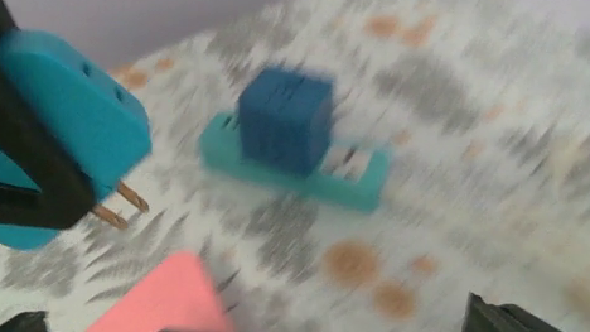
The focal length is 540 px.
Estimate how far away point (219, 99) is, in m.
0.554
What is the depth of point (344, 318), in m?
0.373
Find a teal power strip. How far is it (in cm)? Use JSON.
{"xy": [346, 183], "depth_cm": 42.0}
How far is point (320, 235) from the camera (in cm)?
42.4
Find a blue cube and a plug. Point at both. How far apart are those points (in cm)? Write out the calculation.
Blue cube: at (286, 101), depth ~ 40.1 cm
Plug: at (92, 116), depth ~ 15.9 cm
Offset across the image ~ 7.3 cm
Depth offset = 40.1 - 15.9 = 24.2 cm
Straight-line distance = sqrt(offset across the image**2 + depth offset**2) = sqrt(7.3**2 + 24.2**2) = 25.3 cm
